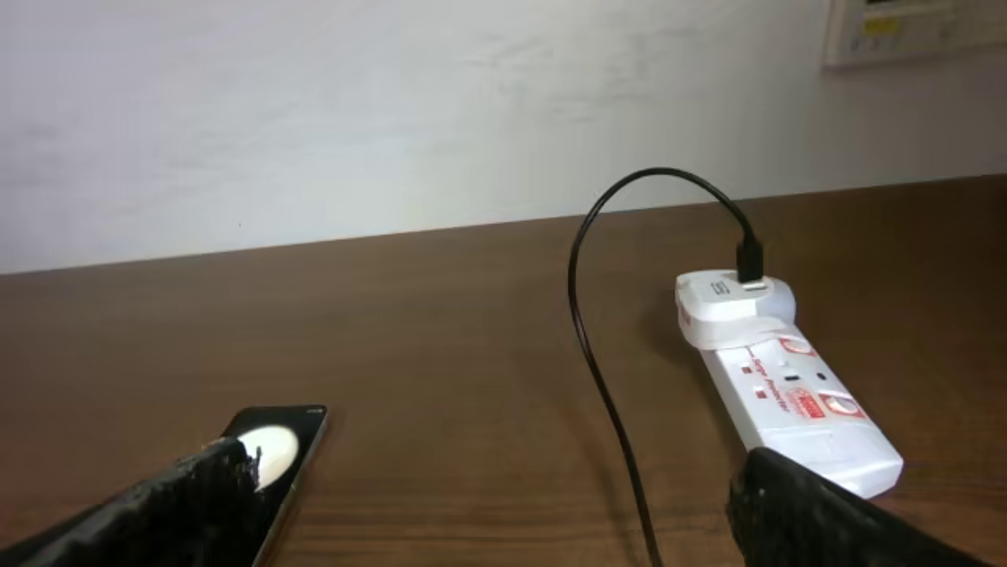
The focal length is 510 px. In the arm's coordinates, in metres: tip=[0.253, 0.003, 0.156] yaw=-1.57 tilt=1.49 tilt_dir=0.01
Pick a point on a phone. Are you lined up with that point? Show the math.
Phone: pixel (280, 448)
Spot straight below the gripper: below the image
Error right in the image ≈ -0.165 m
Error up in the image ≈ 0.167 m
Image right, in the arm's axes = (cos(yaw), sin(yaw)) = (cos(-1.57), sin(-1.57)) = (0.001, -1.000)
Image up, in the arm's axes = (-sin(yaw), cos(yaw)) = (1.000, 0.001)
Move = error right × image right + error up × image up = -0.165 × (0.001, -1.000) + 0.167 × (1.000, 0.001) = (0.167, 0.165) m
Goal = tip + move = (0.253, 0.003) + (0.167, 0.165) = (0.420, 0.168) m
Length of the move = √(0.167² + 0.165²) = 0.235 m
Lined up (within 0.02 m)? 0.235 ≥ 0.02, so no
